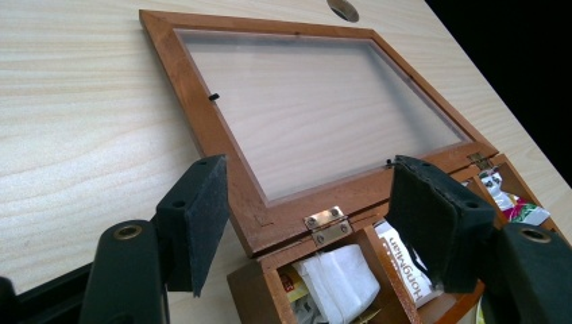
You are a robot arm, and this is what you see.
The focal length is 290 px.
Operator: Which is at less depth: the box at x=252, y=284 or the spot at pixel x=478, y=228? Use a full sentence.
Robot: Of the spot at pixel x=478, y=228 and the box at x=252, y=284, the one nearer the lens is the spot at pixel x=478, y=228.
Operator: Relative to the camera, is the spot at pixel x=279, y=176 nearer than the spot at pixel x=38, y=251?
Robot: no
Operator: Is the spot at pixel x=35, y=88 more in the foreground than the spot at pixel x=416, y=184?
Robot: no
Operator: In this image, which is closer: the spot at pixel x=283, y=207 or the spot at pixel x=219, y=50? Use a full sentence.
Robot: Comparing the spot at pixel x=283, y=207 and the spot at pixel x=219, y=50, the smaller distance from the camera belongs to the spot at pixel x=283, y=207.
